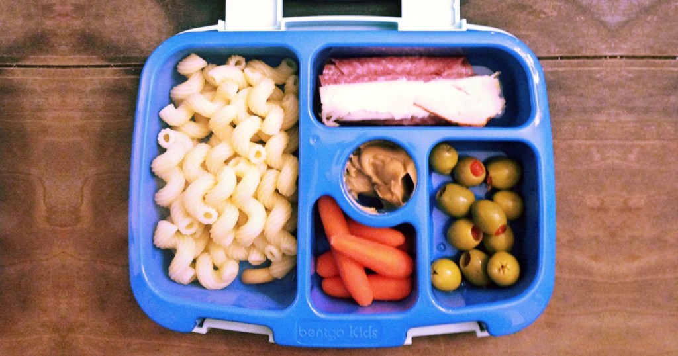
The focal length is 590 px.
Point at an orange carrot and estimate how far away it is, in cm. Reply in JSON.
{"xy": [343, 262], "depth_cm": 29.5}
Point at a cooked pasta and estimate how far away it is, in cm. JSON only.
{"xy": [230, 171], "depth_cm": 29.0}
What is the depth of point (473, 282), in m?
0.301
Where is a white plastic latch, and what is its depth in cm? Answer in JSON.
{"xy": [446, 330], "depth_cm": 30.0}
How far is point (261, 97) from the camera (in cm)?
29.4
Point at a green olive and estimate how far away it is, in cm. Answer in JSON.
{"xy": [454, 199], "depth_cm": 29.6}
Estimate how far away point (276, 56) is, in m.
0.317
